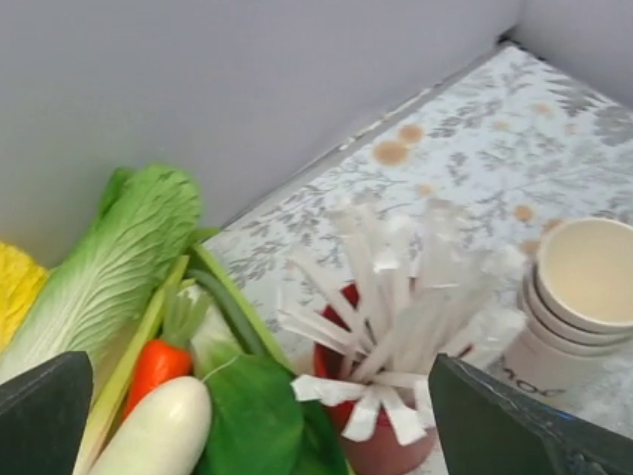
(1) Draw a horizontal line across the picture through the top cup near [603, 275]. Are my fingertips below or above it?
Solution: Below.
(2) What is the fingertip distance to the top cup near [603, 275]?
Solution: 34.1 cm.
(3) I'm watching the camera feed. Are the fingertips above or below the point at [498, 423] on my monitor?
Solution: Above.
